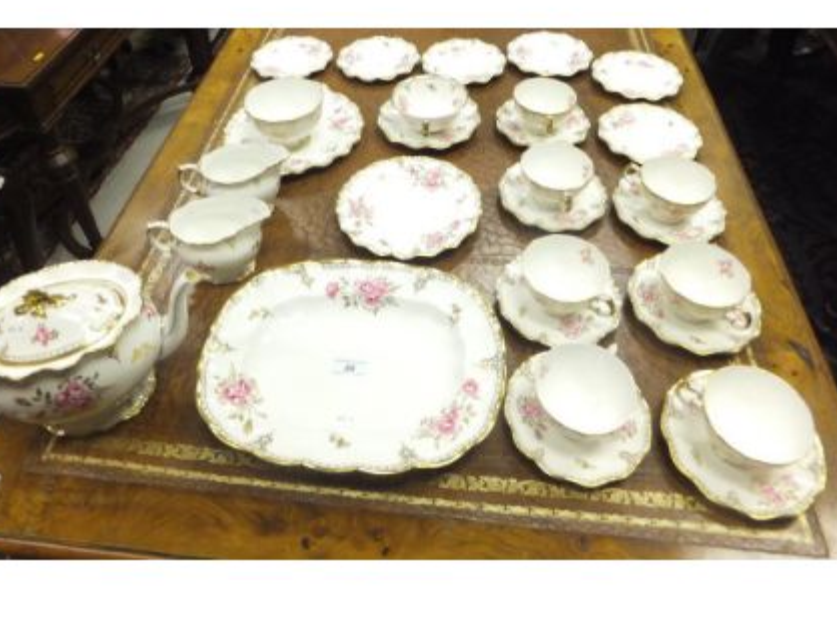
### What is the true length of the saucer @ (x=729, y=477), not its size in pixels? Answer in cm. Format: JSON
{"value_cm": 13.5}

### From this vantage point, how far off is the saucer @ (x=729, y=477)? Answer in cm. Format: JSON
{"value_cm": 66.5}

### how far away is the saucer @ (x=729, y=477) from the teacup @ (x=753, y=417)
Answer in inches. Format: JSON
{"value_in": 2.3}

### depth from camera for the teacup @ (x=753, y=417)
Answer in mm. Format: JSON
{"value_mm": 688}

